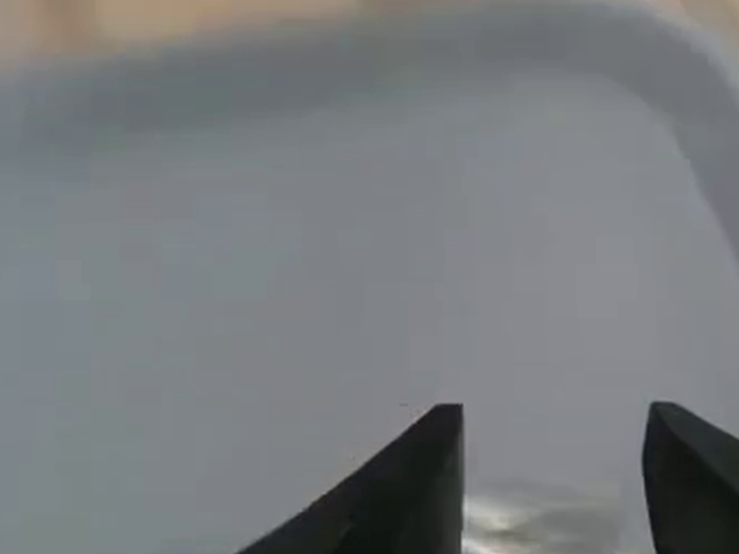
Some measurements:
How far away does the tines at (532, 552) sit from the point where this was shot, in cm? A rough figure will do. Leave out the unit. 16
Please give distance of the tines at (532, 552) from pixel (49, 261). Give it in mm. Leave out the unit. 171
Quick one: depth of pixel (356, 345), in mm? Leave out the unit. 200
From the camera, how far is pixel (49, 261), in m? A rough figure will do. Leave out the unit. 0.24
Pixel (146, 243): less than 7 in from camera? nope
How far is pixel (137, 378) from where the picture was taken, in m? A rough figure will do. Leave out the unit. 0.21
